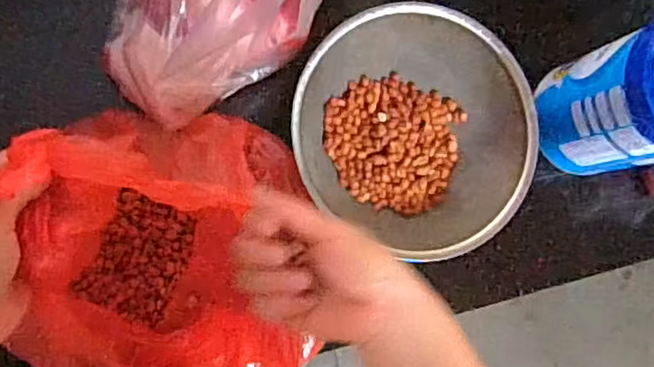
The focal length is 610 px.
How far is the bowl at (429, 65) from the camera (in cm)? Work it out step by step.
Opposite edges: (414, 2), (414, 264)
True size ≈ 26.4 cm
Apparent size = 264 - 2 = 262 px
Distance = focal length · true size / apparent size = 610 · 26.4 / 262 = 61.5 cm
